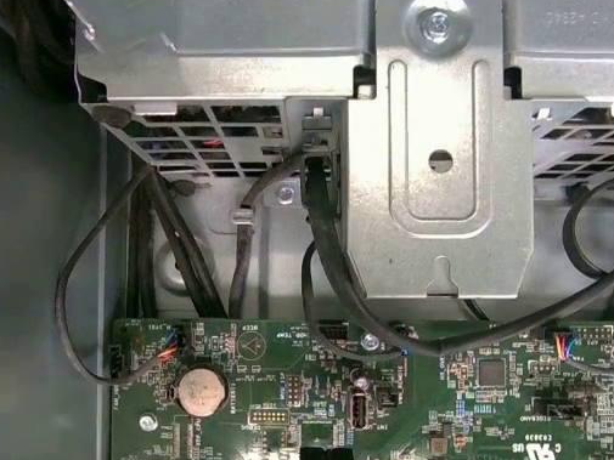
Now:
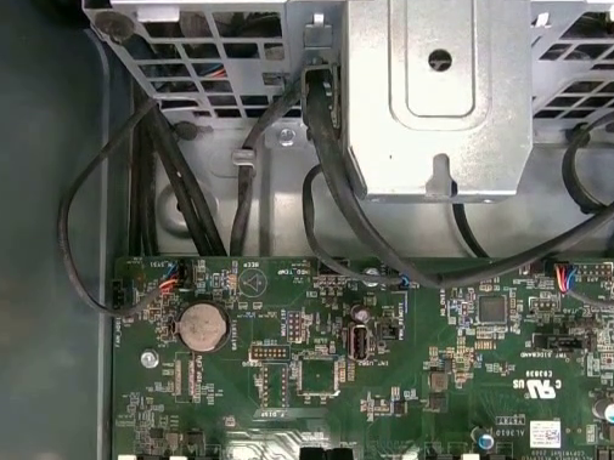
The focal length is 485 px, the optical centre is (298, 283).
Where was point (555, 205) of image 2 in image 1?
[554, 265]
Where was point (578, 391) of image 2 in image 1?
[577, 455]
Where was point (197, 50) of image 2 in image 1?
[195, 130]
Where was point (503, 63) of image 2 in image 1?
[505, 165]
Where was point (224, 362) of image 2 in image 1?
[223, 425]
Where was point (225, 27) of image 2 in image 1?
[223, 111]
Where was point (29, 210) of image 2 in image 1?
[26, 297]
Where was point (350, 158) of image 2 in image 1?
[350, 260]
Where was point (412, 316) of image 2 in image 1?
[412, 379]
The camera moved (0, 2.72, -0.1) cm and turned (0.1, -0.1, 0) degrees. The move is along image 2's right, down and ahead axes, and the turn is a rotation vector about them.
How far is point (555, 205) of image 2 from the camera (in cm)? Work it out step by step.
Same point in image 1: (554, 265)
Lens distortion: small
Corrected for the turn = (554, 265) rotated by (-0.1, 0.1, 0) degrees = (555, 266)
Shift in y = 266 - 205 = 61 px
Pixels from centre = 266 - 283 = -17 px
Depth = (focal length * move down - pixels from centre * move ahead) / shift = (485 * 2.72 - (-17) * (-0.1)) / 61 = (1319.2 - 1.7) / 61 = 1317.5 / 61 = 21.6 cm
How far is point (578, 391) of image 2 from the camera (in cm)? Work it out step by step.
Same point in image 1: (577, 455)
Lens distortion: small
Corrected for the turn = (577, 455) rotated by (-0.1, 0.1, 0) degrees = (578, 456)
Shift in y = 456 - 391 = 65 px
Pixels from centre = 456 - 283 = 173 px
Depth = (focal length * move down - pixels from centre * move ahead) / shift = (485 * 2.72 - 173 * (-0.1)) / 65 = (1319.2 - (-17.3)) / 65 = 1336.5 / 65 = 20.6 cm
